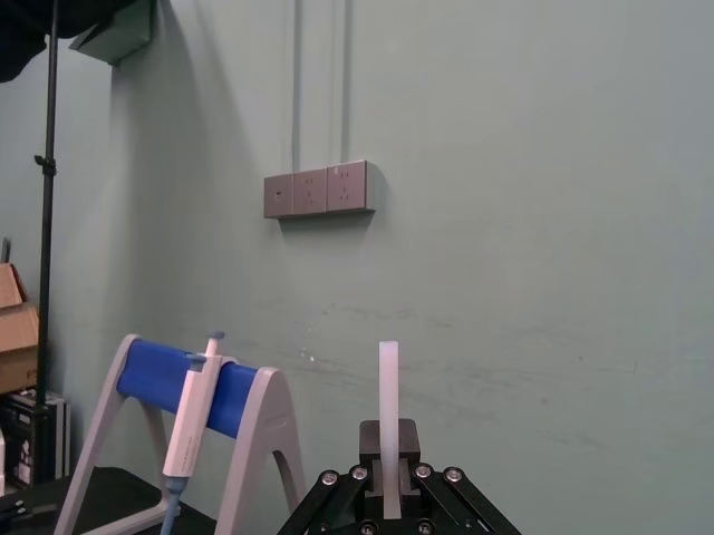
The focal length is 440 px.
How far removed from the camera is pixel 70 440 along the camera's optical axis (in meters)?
1.54

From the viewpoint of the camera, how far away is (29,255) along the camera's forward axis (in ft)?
5.91

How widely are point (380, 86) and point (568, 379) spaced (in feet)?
1.92

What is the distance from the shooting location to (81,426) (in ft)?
4.89

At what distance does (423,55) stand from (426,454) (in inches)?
26.90

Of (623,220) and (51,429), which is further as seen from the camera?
(51,429)

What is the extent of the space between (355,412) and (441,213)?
1.314 ft

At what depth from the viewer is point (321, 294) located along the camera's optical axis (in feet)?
2.88

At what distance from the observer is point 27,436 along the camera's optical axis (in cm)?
140.8

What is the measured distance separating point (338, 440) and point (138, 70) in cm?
121.3

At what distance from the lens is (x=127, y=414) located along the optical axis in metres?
1.35

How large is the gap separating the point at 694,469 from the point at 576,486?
0.14 m

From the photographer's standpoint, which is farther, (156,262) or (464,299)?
(156,262)

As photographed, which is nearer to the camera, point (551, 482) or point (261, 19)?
point (551, 482)

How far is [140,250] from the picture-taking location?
4.202ft

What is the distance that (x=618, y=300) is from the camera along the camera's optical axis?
1.907 feet

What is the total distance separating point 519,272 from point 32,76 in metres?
2.13

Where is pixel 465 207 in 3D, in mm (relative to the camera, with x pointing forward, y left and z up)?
(706, -168, 108)

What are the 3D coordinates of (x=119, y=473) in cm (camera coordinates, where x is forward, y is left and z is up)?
(77.2, 42.8, -35.3)

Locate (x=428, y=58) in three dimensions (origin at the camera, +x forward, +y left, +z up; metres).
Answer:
(0.748, -0.115, 0.371)

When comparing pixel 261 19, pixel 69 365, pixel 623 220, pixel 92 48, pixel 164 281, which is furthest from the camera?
pixel 69 365

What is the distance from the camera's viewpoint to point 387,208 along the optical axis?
790 millimetres

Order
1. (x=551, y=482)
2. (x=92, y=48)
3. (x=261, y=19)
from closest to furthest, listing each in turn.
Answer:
(x=551, y=482), (x=261, y=19), (x=92, y=48)
